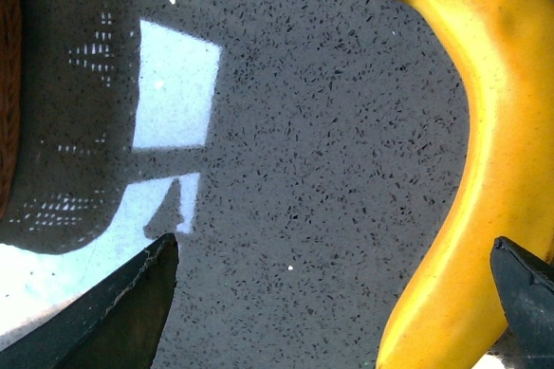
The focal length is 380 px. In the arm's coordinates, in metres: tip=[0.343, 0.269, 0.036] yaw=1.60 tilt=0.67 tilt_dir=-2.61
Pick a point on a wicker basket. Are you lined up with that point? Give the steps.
Wicker basket: at (11, 136)
Where the gripper would land if lowered vertically: (384, 217)
Gap right in the image ≈ -0.258 m
Gap up in the image ≈ 0.046 m
Image right, in the arm's axes = (cos(yaw), sin(yaw)) = (cos(1.60), sin(1.60)) = (-0.029, 1.000)
Image up, in the arm's axes = (-sin(yaw), cos(yaw)) = (-1.000, -0.029)
Move = gap right × image right + gap up × image up = -0.258 × (-0.029, 1.000) + 0.046 × (-1.000, -0.029) = (-0.039, -0.259) m
Goal = tip + move = (0.343, 0.269) + (-0.039, -0.259) = (0.304, 0.010) m
Length of the move = √((-0.039)² + (-0.259)²) = 0.262 m
Lined up (within 0.02 m)? 0.262 ≥ 0.02, so no
